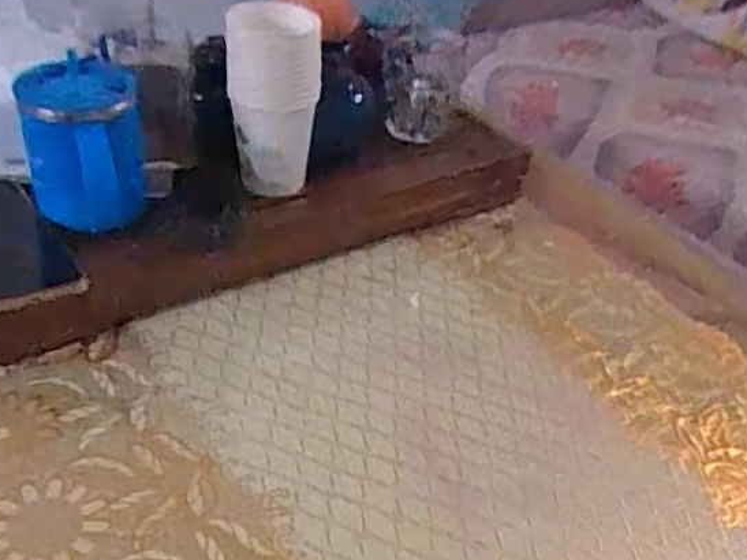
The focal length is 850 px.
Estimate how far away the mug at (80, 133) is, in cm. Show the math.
Edge pixels: (68, 53), (104, 235)
Actual size ≈ 14.0 cm
Size in pixels = √((104 − 68)² + (235 − 53)²) = 186 px
Depth = focal length × actual size / size in pixels = 850 × 14.0 / 186 = 64.0 cm
